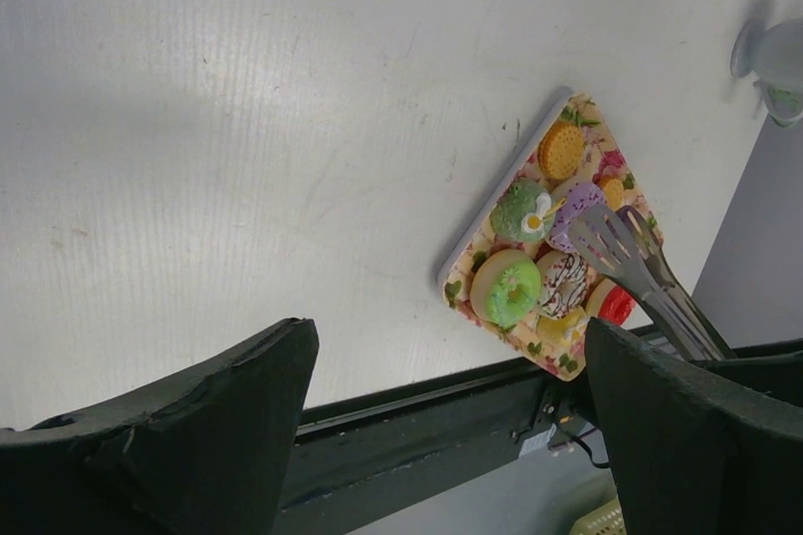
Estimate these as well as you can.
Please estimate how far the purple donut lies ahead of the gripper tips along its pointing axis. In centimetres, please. 24.7
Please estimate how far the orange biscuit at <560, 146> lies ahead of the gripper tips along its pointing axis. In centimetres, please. 26.7
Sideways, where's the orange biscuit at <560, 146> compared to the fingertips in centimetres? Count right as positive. 9.2
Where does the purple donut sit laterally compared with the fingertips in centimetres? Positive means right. 11.7
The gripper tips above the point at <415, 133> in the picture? no
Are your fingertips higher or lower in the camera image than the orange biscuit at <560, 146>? lower
